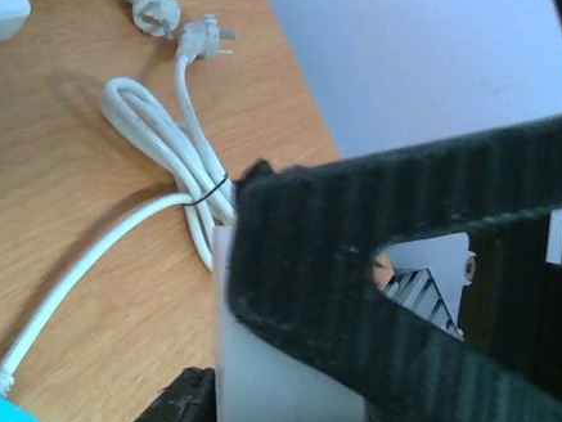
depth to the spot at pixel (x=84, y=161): 297 millimetres
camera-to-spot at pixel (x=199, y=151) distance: 324 millimetres
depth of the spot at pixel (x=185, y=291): 328 millimetres
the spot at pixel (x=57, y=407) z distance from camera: 247 millimetres
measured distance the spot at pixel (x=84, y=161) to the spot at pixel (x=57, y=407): 136 millimetres
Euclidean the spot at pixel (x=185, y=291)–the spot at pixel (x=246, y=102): 182 millimetres
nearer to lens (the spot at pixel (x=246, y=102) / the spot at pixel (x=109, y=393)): the spot at pixel (x=109, y=393)
